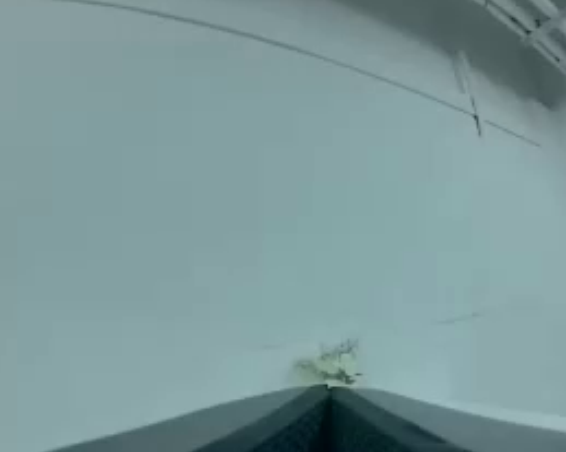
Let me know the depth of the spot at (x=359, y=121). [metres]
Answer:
Somewhere near 1.306 m.
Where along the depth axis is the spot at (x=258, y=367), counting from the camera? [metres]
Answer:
About 0.915 m.
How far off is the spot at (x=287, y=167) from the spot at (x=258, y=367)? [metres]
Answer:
Around 0.649 m.
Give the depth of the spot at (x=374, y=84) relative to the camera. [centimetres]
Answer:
Its depth is about 140.3 cm.
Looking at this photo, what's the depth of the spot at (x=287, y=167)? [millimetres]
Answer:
Roughly 1119 mm.
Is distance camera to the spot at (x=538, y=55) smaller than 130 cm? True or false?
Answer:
False
